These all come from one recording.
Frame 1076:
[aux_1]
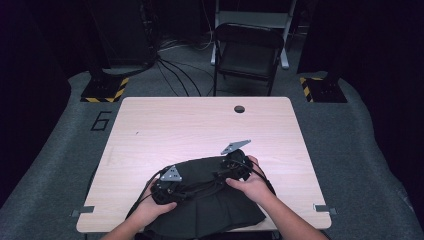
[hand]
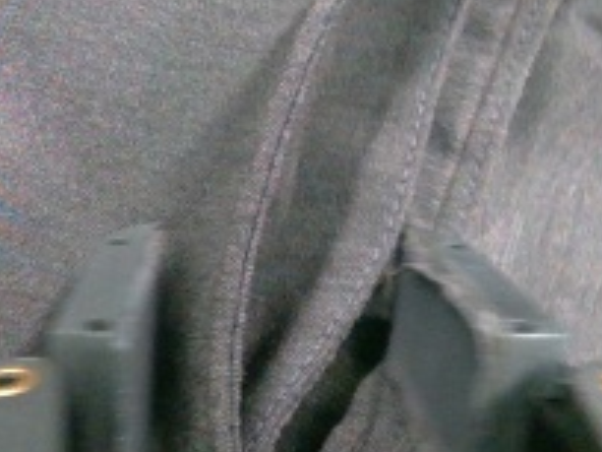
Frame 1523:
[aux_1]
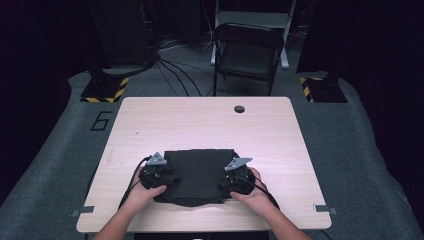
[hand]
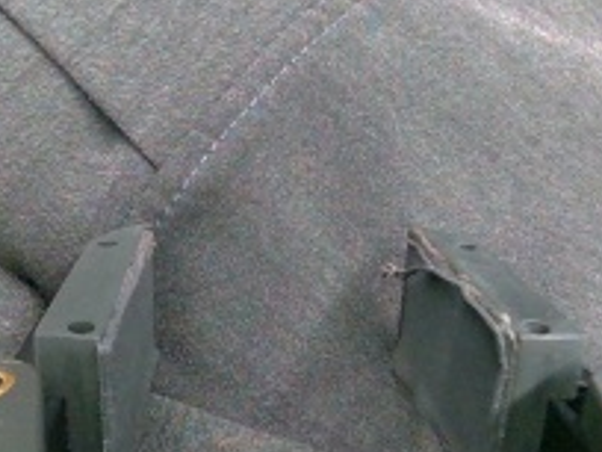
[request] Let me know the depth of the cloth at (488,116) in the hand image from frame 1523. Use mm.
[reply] 160 mm
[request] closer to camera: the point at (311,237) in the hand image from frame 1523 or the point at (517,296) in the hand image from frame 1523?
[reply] the point at (517,296) in the hand image from frame 1523
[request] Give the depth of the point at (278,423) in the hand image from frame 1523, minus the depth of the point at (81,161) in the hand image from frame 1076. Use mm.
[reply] -25 mm
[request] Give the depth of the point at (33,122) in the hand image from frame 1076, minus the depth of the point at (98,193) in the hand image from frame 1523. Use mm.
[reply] 21 mm
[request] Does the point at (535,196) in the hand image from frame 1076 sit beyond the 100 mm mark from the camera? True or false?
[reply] true
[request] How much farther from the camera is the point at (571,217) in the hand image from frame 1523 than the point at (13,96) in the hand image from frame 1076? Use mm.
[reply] 30 mm
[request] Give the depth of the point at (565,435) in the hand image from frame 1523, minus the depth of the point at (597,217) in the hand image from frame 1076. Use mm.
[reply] -78 mm
